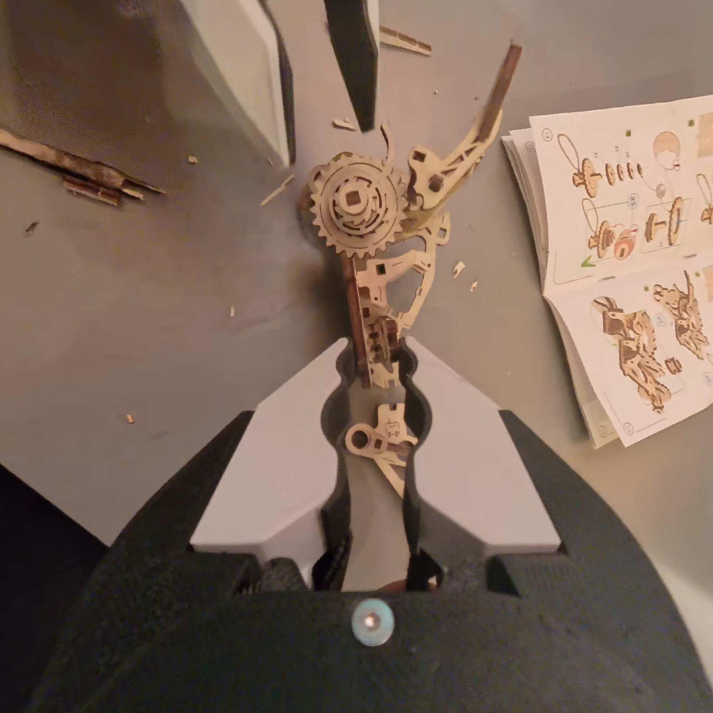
How far off is pixel (95, 671) from pixel (516, 193)?
1) 23 centimetres
2) 42 centimetres
3) 137 centimetres
4) 76 centimetres
-> 1
depth from camera for pixel (17, 372)
1) 26 centimetres
2) 90 centimetres
3) 14 centimetres
4) 48 centimetres
-> 3
Guess how far pixel (170, 486) is from the lens.
1) 4 centimetres
2) 16 centimetres
3) 7 centimetres
-> 3
Which has the larger depth value, pixel (290, 268) or pixel (485, 478)?
1) pixel (290, 268)
2) pixel (485, 478)
-> 1
Is pixel (95, 671) less than 10 centimetres from the camera?
1) Yes
2) No
-> 1
